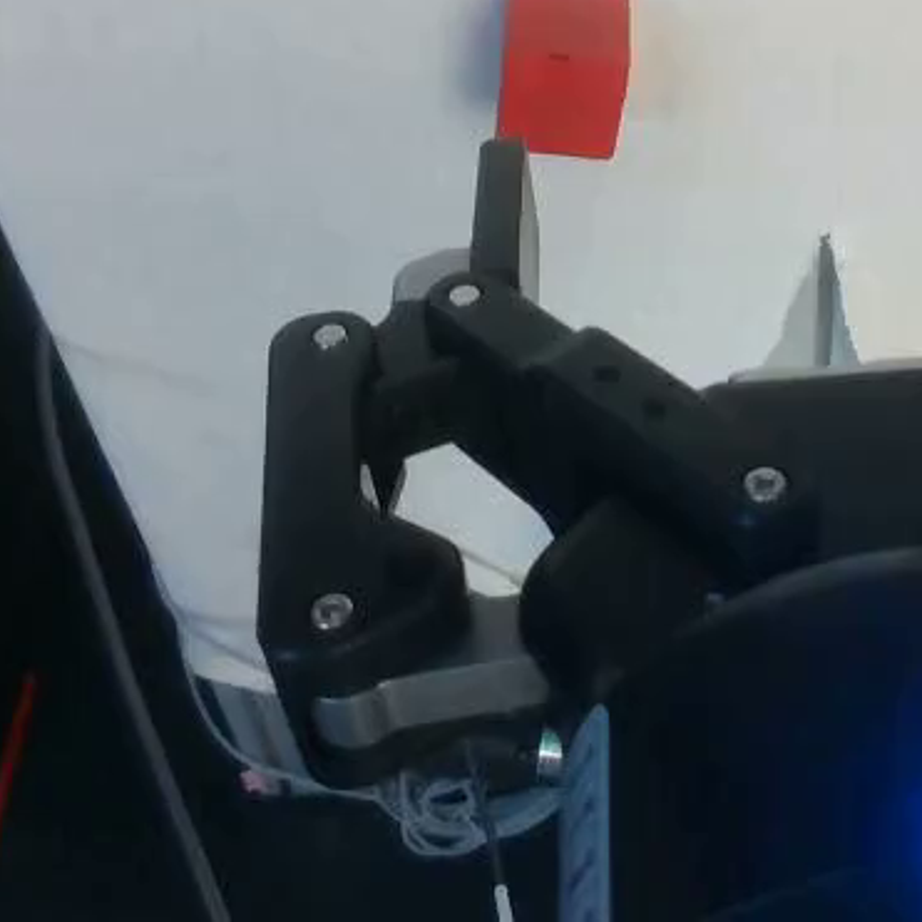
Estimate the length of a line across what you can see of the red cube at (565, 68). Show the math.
Physical size ≈ 4.7 cm
Opposite edges: (504, 64), (628, 73)
Size in pixels = √((628 - 504)² + (73 - 64)²) = 124 px
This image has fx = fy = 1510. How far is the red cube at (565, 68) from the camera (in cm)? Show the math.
Distance from the camera = focal length × physical size / size in pixels = 1510 × 4.7 / 124 = 57.2 cm
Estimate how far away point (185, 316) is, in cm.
74.1
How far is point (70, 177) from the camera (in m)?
0.679
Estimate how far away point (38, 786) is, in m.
1.123
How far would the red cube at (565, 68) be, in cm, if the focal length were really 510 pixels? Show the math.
Distance from the camera = focal length × physical size / size in pixels = 510 × 4.7 / 124 = 19.3 cm
